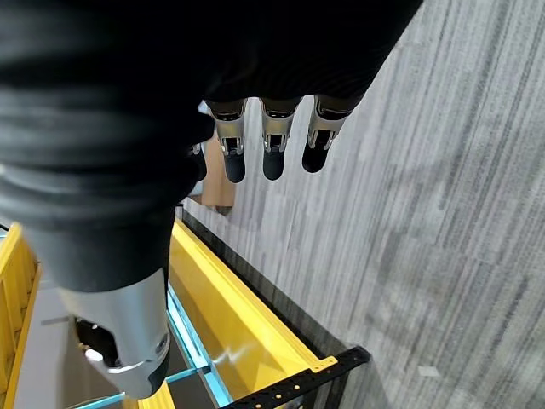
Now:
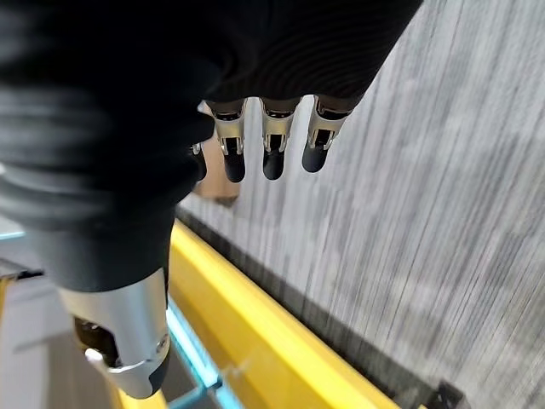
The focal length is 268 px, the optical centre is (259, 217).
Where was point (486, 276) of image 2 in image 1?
[381, 263]
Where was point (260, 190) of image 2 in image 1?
[248, 201]
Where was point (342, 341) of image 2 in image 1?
[298, 321]
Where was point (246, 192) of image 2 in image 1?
[238, 203]
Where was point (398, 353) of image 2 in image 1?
[332, 326]
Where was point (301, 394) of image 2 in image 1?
[256, 351]
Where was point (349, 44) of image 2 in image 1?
on the gripper
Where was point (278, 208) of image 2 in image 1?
[259, 215]
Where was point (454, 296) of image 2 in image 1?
[364, 279]
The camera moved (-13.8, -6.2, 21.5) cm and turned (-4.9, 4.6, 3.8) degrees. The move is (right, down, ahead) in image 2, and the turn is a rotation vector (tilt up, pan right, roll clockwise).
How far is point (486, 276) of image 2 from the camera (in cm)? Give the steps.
Match in image 1: (381, 263)
Lens distortion: small
Corrected for the turn = (381, 263) rotated by (4.9, -4.6, -3.8) degrees = (357, 231)
Shift in x = 357 − 486 = -129 px
Pixels from centre = 357 − 259 = 98 px
Depth = (focal length × move right − pixels from centre × move ahead) / shift = (268 × (-13.8) − 98 × 21.5) / (-129) = (-3698.4 − 2107) / (-129) = -5805.4 / (-129) = 45.0 cm
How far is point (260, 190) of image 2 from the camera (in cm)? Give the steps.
Match in image 1: (248, 201)
Lens distortion: small
Corrected for the turn = (248, 201) rotated by (4.9, -4.6, -3.8) degrees = (224, 179)
Shift in x = 224 − 260 = -36 px
Pixels from centre = 224 − 259 = -35 px
Depth = (focal length × move right − pixels from centre × move ahead) / shift = (268 × (-13.8) − (-35) × 21.5) / (-36) = (-3698.4 − (-752.5)) / (-36) = -2945.9 / (-36) = 81.8 cm
